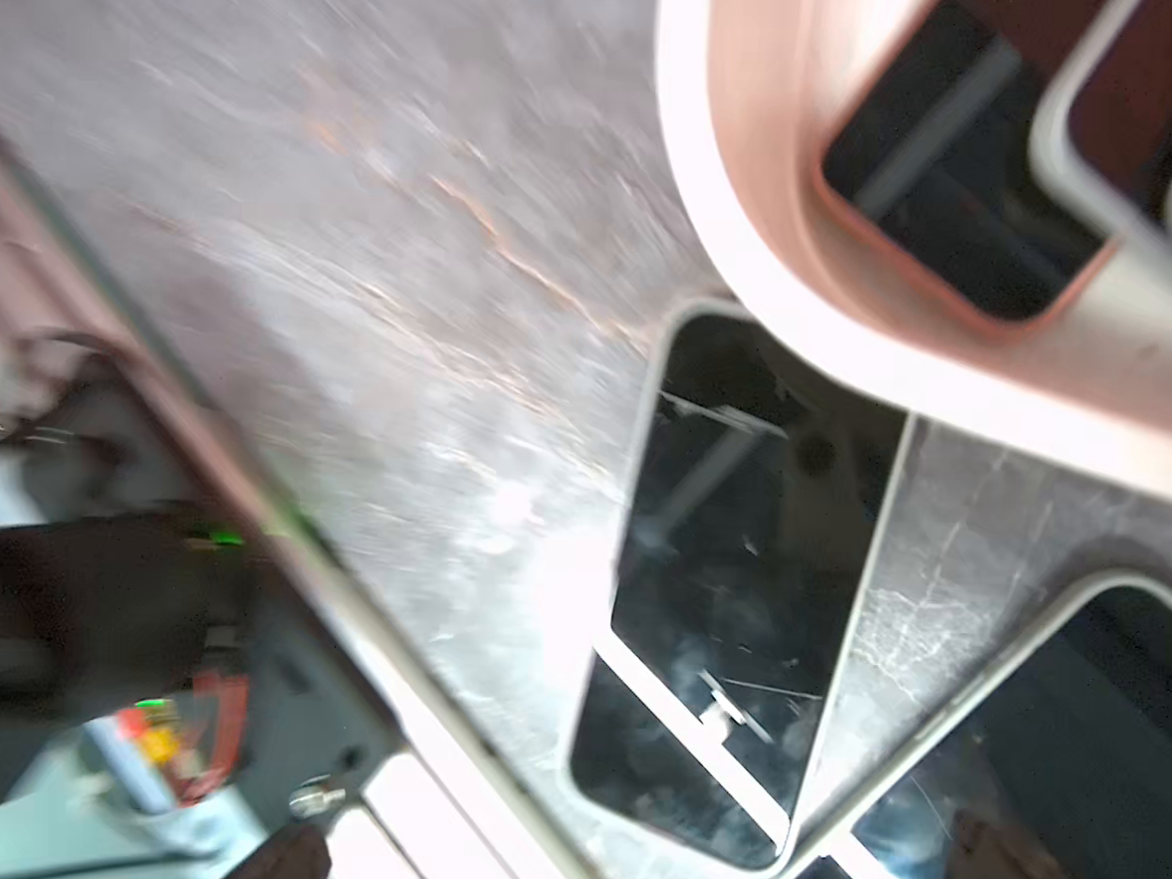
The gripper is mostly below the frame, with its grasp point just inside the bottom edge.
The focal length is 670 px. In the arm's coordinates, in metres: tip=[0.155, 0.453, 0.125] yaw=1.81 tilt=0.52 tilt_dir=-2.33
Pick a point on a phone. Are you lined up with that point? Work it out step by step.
Phone: pixel (769, 458)
Going straight down, the gripper lands at: (742, 661)
Gap right in the picture ≈ 0.008 m
Gap up in the picture ≈ 0.058 m
Picture right, in the arm's axes = (cos(yaw), sin(yaw)) = (cos(1.81), sin(1.81)) = (-0.237, 0.972)
Picture up, in the arm's axes = (-sin(yaw), cos(yaw)) = (-0.972, -0.237)
Move = gap right · picture right + gap up · picture up = 0.008 · (-0.237, 0.972) + 0.058 · (-0.972, -0.237) = (-0.058, -0.006) m
Goal = tip + move = (0.155, 0.453) + (-0.058, -0.006) = (0.097, 0.447) m
Distance to move = √((-0.058)² + (-0.006)²) = 0.058 m
Lined up (within 0.02 m)? 0.058 ≥ 0.02, so no
